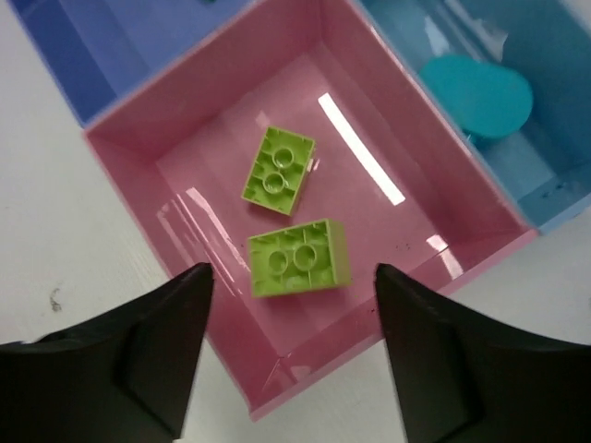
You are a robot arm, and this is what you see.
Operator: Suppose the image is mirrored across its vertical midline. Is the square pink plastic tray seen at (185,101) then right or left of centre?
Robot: Right.
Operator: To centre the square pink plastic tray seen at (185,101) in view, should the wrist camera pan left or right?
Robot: Left.
